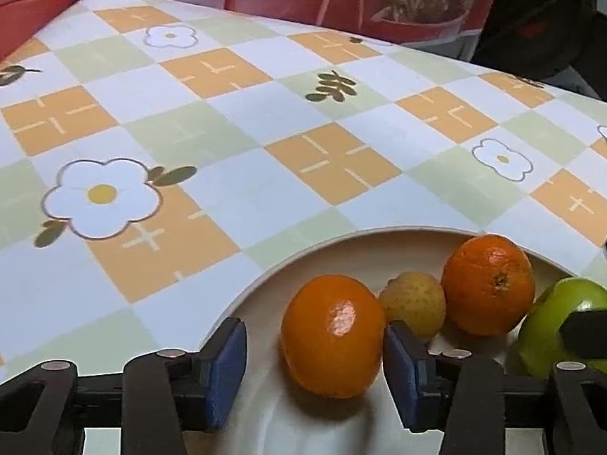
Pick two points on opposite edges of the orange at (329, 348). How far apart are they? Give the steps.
True size ≈ 4.2 cm
Endpoints: (323, 397), (340, 274)
Apparent size = √((340 - 323)² + (397 - 274)²) = 124 px
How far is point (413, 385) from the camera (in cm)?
10.8
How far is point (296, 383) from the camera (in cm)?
17.7
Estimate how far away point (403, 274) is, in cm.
19.8
